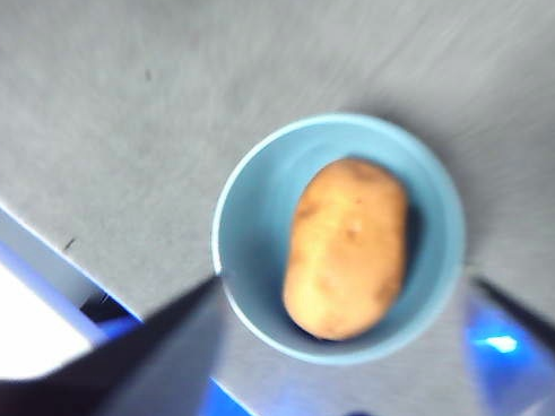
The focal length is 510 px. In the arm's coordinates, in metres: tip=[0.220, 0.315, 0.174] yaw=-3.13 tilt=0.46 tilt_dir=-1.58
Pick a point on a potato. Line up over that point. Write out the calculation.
Potato: at (347, 253)
Going straight down, the gripper lands at: (348, 259)
Error right in the picture ≈ -0.001 m
Error up in the picture ≈ 0.003 m
Picture right, in the arm's axes = (cos(yaw), sin(yaw)) = (cos(-3.13), sin(-3.13)) = (-1.000, -0.012)
Picture up, in the arm's axes = (-sin(yaw), cos(yaw)) = (0.012, -1.000)
Move = error right × picture right + error up × picture up = -0.001 × (-1.000, -0.012) + 0.003 × (0.012, -1.000) = (0.001, -0.003) m
Target = tip + move = (0.220, 0.315) + (0.001, -0.003) = (0.221, 0.312) m
Length of the move = √(0.001² + (-0.003)²) = 0.003 m
Lined up before moving (within 0.02 m)? 0.003 < 0.02, so yes
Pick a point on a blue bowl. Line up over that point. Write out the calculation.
Blue bowl: at (265, 187)
Going straight down, the gripper lands at: (348, 259)
Error right in the picture ≈ -0.045 m
Error up in the picture ≈ 0.038 m
Picture right, in the arm's axes = (cos(yaw), sin(yaw)) = (cos(-3.13), sin(-3.13)) = (-1.000, -0.012)
Picture up, in the arm's axes = (-sin(yaw), cos(yaw)) = (0.012, -1.000)
Move = error right × picture right + error up × picture up = -0.045 × (-1.000, -0.012) + 0.038 × (0.012, -1.000) = (0.045, -0.037) m
Target = tip + move = (0.220, 0.315) + (0.045, -0.037) = (0.265, 0.278) m
Length of the move = √(0.045² + (-0.037)²) = 0.058 m
Lined up before moving (within 0.02 m)? 0.058 ≥ 0.02, so no
